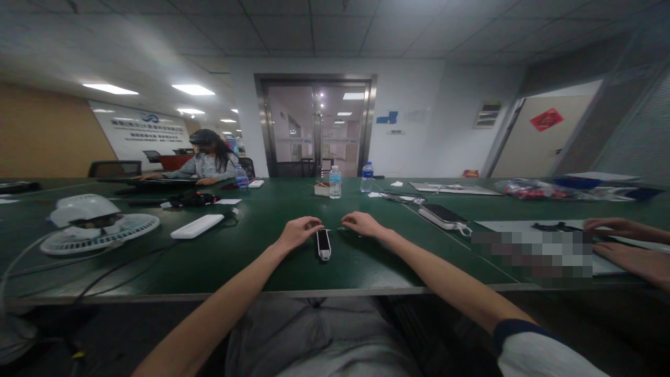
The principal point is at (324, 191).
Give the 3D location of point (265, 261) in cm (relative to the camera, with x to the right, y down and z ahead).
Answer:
(-11.4, 17.9, 31.9)

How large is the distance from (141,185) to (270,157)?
7.705 ft

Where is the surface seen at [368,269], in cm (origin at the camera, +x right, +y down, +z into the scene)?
(9.5, 22.6, 36.0)

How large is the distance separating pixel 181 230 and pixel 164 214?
334mm

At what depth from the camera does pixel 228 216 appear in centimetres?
63.1

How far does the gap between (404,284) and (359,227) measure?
6.98 inches

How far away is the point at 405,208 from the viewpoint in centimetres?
71.9

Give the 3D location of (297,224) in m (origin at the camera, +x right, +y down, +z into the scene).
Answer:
(-0.065, 0.106, 0.399)

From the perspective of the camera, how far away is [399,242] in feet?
1.18

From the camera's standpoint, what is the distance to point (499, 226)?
554 millimetres

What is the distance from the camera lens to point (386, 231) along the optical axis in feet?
1.32

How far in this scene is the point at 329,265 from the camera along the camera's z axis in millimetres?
367

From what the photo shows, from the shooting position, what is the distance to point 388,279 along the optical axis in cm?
33.6

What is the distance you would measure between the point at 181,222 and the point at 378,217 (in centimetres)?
81.6

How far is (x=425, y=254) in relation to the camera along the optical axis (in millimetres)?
320

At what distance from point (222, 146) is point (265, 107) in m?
1.96

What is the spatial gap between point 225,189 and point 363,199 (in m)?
0.95

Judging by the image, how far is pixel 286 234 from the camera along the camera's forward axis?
0.39m
